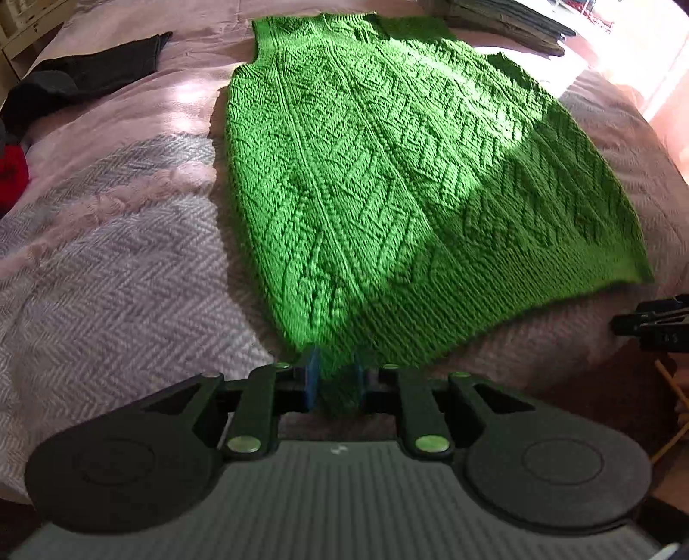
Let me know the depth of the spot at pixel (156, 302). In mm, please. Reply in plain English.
The spot at pixel (156, 302) sits 179mm from the camera.
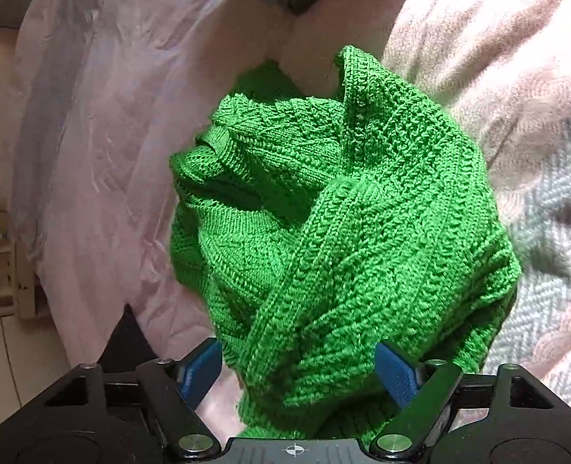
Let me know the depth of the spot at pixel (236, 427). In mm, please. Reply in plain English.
The spot at pixel (236, 427) sits 339mm from the camera.
